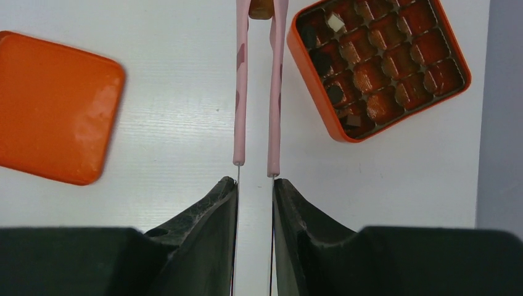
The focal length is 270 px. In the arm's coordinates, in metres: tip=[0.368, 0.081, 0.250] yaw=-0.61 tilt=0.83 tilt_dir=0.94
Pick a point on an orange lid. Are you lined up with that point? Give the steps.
Orange lid: at (60, 82)
Where the gripper would land, going straight down: (253, 153)
Error right in the image ≈ -0.277 m
Error up in the image ≈ 0.099 m
Image right, in the arm's axes = (cos(yaw), sin(yaw)) = (cos(-0.61), sin(-0.61)) = (0.820, -0.573)
Image up, in the arm's axes = (-sin(yaw), cos(yaw)) = (0.573, 0.820)
Move = error right × image right + error up × image up = -0.277 × (0.820, -0.573) + 0.099 × (0.573, 0.820) = (-0.170, 0.240) m
Goal = tip + move = (0.368, 0.081) + (-0.170, 0.240) = (0.198, 0.321) m
Length of the move = √((-0.170)² + 0.240²) = 0.294 m
Lined up (within 0.02 m)? 0.294 ≥ 0.02, so no
